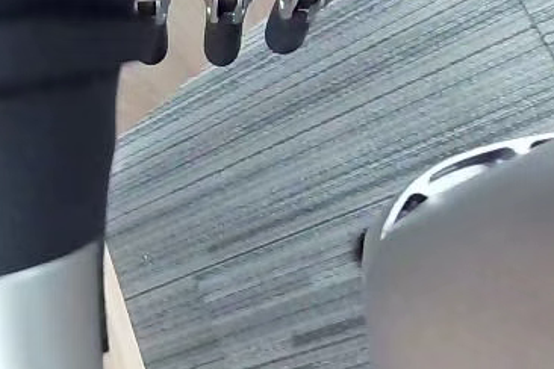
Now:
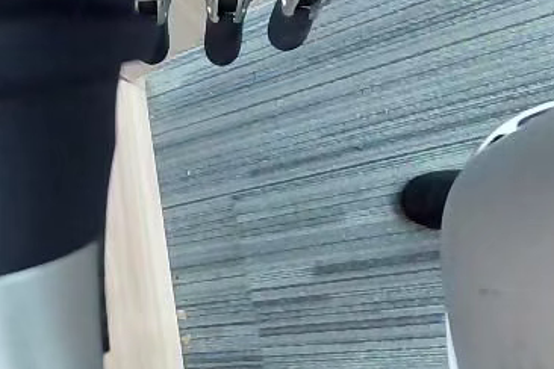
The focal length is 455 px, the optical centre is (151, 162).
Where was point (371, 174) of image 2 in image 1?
[327, 234]
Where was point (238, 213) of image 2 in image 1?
[204, 294]
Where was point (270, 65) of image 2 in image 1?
[207, 139]
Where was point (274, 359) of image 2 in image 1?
out of view
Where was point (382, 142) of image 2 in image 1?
[330, 201]
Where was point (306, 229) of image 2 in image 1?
[275, 299]
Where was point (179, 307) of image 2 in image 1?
out of view
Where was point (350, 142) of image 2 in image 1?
[300, 205]
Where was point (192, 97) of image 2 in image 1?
[136, 179]
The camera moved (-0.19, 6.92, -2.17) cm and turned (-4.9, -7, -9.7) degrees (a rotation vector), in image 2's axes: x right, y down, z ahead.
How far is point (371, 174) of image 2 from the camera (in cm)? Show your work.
Same point in image 1: (327, 234)
Lens distortion: small
Corrected for the turn = (327, 234) rotated by (4.9, 7, 9.7) degrees = (379, 232)
Parallax in y = 232 − 174 = 58 px
Pixels from centre = 232 − 162 = 70 px
Depth = (focal length × move down − pixels from centre × move ahead) / parallax = (455 × 6.92 − 70 × (-2.17)) / 58 = (3148.6 − (-151.9)) / 58 = 3300.5 / 58 = 56.9 cm
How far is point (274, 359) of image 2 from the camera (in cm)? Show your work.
Same point in image 1: out of view, so can't triangulate
Estimated depth ≈ 59.4 cm
